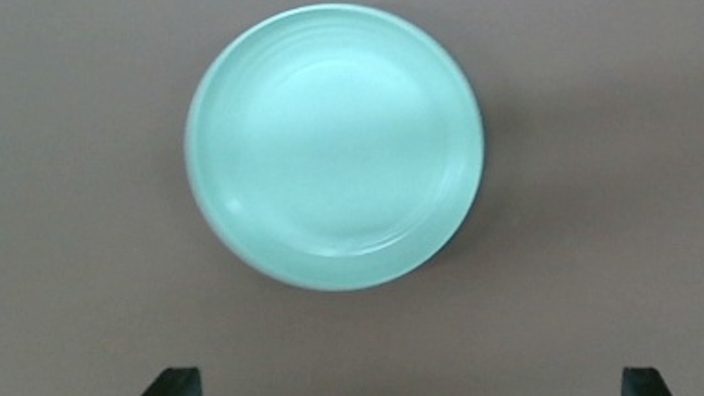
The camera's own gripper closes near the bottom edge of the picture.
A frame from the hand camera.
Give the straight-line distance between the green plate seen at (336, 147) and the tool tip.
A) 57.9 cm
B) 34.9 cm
B
